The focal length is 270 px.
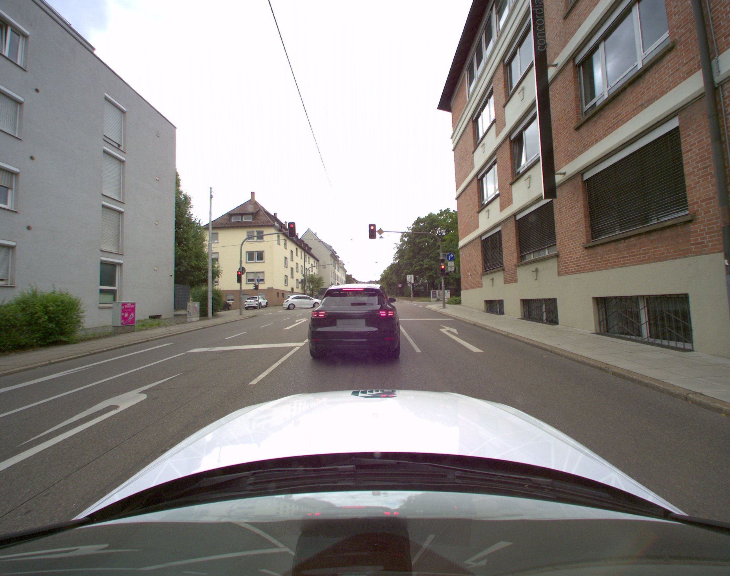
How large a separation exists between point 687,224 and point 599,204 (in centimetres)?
252

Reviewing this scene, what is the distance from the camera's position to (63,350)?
8.24m

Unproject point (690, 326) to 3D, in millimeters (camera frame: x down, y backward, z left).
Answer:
(806, -5516, -6475)

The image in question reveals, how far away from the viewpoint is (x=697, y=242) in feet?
17.7

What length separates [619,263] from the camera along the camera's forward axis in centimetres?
713

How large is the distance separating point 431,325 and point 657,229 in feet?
23.3

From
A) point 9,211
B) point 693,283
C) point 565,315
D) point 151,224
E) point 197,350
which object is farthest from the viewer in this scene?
point 151,224

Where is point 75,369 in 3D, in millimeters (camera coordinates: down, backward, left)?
(1891, -6281, 6783)

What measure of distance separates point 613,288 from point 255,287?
3766 cm

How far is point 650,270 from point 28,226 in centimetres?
2002

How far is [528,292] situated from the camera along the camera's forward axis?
441 inches

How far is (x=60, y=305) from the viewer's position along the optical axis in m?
8.96

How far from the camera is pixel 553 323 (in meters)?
9.83

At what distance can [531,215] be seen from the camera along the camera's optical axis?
11186mm

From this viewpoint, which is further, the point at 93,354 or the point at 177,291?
the point at 177,291

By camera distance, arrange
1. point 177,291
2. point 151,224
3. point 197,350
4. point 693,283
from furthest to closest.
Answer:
1. point 177,291
2. point 151,224
3. point 197,350
4. point 693,283

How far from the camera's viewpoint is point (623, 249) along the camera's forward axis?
23.0 ft

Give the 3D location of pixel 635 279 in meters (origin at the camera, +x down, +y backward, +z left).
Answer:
(-0.17, -6.68, -6.48)

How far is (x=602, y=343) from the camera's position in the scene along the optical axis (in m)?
6.48

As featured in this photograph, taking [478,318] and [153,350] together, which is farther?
[478,318]

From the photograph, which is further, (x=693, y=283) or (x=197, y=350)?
(x=197, y=350)

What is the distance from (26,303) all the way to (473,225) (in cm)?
1968

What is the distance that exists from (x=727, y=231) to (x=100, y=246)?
69.3 feet
